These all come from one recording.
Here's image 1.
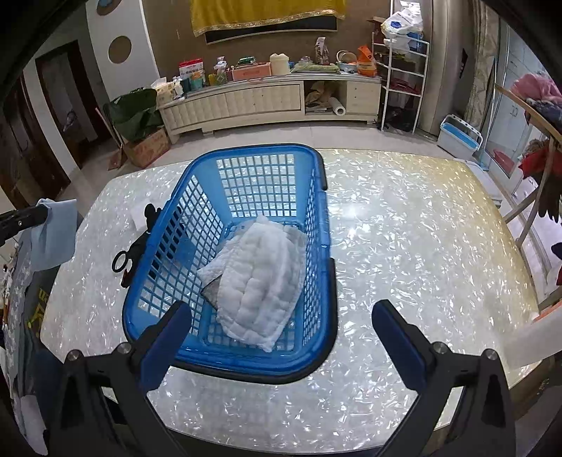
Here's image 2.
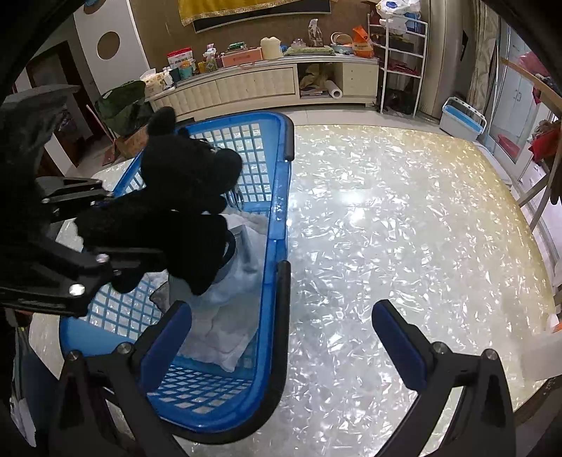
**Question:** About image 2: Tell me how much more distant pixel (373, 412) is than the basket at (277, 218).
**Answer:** 2.8 cm

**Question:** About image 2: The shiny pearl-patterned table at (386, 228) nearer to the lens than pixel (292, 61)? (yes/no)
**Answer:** yes

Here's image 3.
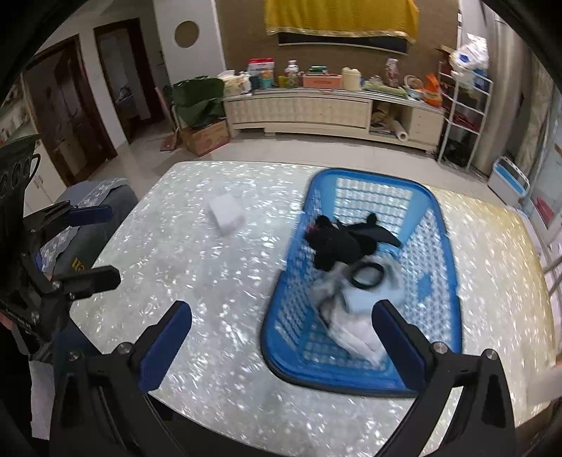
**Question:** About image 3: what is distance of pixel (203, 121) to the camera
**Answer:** 139.7 cm

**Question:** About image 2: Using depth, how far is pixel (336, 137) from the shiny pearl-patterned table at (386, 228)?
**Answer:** 22.7 cm

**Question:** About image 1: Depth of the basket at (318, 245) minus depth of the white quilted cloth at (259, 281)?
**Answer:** -5.5 cm

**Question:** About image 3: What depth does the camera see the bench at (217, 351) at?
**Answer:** 26.4 cm

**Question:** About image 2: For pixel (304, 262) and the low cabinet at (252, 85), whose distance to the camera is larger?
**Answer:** the low cabinet at (252, 85)

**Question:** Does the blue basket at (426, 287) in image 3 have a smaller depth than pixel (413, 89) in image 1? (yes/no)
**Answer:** yes

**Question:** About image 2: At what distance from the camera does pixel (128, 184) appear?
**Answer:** 17.8 cm

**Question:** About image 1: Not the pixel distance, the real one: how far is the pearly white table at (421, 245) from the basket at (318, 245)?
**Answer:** 23.9 cm

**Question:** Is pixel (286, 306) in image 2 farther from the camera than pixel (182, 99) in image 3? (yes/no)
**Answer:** no

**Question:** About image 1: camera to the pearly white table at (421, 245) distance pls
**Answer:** 30.6 cm

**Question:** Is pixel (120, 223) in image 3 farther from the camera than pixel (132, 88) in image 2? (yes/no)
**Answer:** no

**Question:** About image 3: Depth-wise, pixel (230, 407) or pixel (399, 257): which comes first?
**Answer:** pixel (230, 407)

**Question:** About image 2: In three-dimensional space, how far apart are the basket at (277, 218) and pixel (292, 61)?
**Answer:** 146.2 cm

